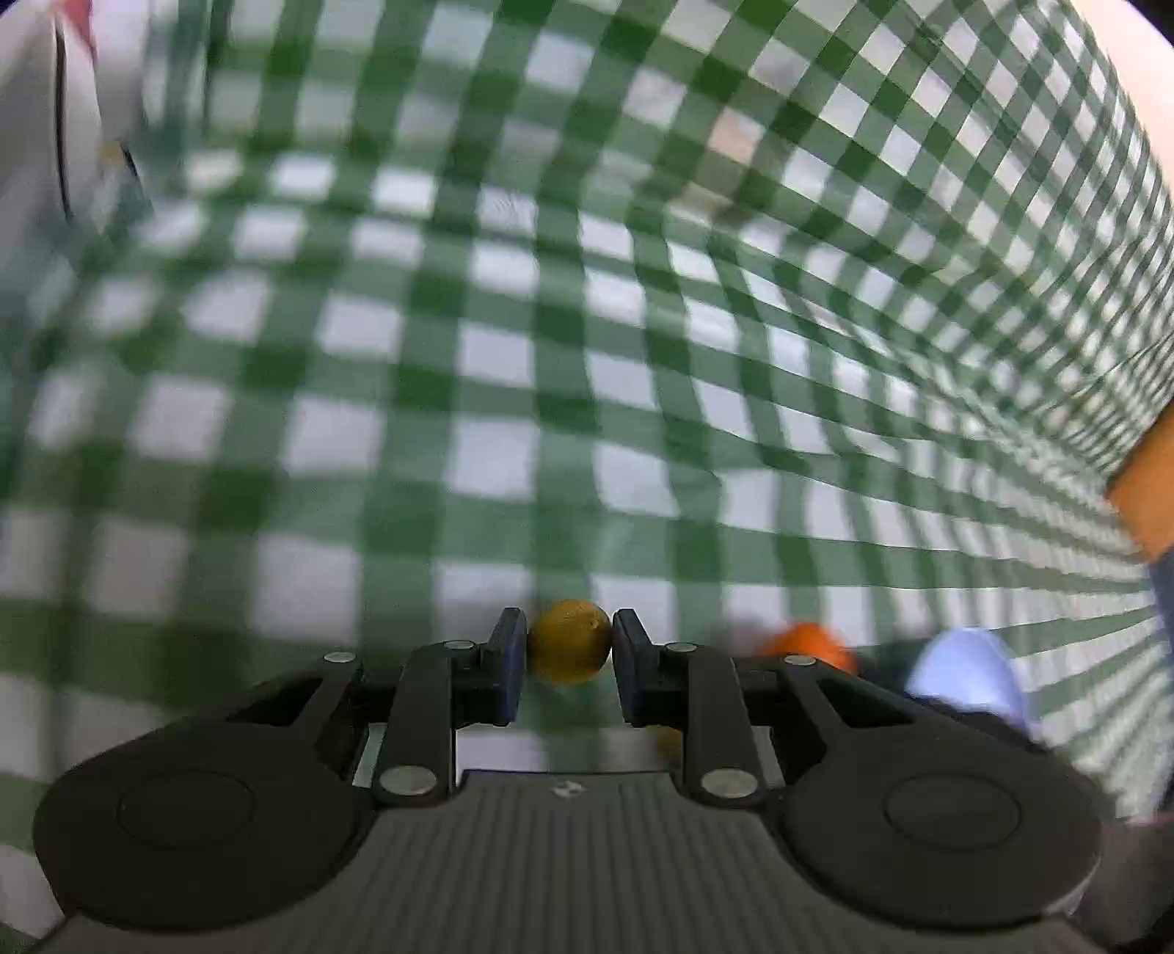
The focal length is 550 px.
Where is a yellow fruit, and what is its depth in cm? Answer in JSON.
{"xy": [572, 634], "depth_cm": 14.0}
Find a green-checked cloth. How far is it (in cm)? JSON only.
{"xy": [715, 319], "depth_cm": 30.1}
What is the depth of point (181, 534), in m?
0.142
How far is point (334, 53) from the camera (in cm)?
20.5
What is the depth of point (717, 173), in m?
0.304
